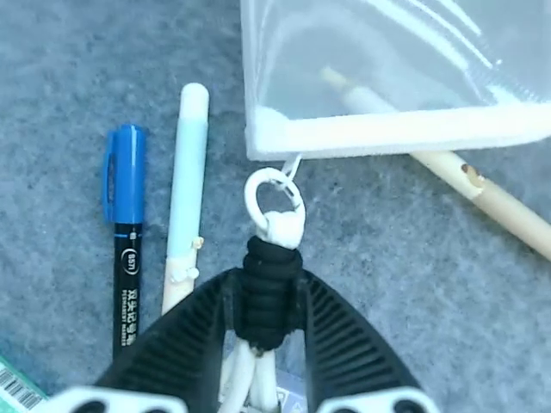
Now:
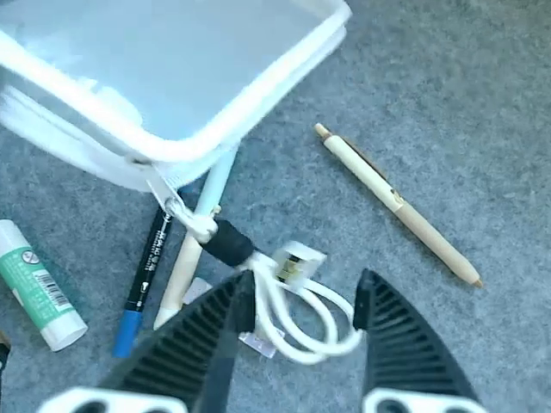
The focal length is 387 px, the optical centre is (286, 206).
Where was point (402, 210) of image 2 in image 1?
[482, 196]
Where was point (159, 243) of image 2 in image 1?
[132, 305]
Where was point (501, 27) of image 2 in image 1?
out of view
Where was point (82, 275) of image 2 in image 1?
[49, 353]
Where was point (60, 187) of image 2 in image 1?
out of view
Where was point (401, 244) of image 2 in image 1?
[483, 243]
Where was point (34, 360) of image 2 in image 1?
out of view
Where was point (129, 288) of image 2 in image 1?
[111, 361]
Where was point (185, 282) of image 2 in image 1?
hidden
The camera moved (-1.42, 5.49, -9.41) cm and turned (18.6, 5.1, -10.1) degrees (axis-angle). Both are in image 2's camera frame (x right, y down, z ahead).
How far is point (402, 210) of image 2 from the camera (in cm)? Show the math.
Match in image 1: (482, 196)
Lens distortion: small
With the camera's turn undone = (482, 196) rotated by (-18.6, -5.1, 10.1) degrees = (438, 356)
Shift in y = 356 − 210 = 146 px
Pixels from centre = 356 − 206 = 150 px
Depth = (focal length × move down − pixels from centre × move ahead) / shift = (387 × 5.49 − 150 × (-9.41)) / 146 = (2124.63 − (-1411.5)) / 146 = 3536.13 / 146 = 24.2 cm
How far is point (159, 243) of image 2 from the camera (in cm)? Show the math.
Match in image 1: (132, 305)
Lens distortion: small
With the camera's turn undone = (132, 305) rotated by (-18.6, -5.1, 10.1) degrees = (34, 425)
Shift in y = 425 − 243 = 182 px
Pixels from centre = 425 − 206 = 219 px
Depth = (focal length × move down − pixels from centre × move ahead) / shift = (387 × 5.49 − 219 × (-9.41)) / 182 = (2124.63 − (-2060.79)) / 182 = 4185.42 / 182 = 23.0 cm
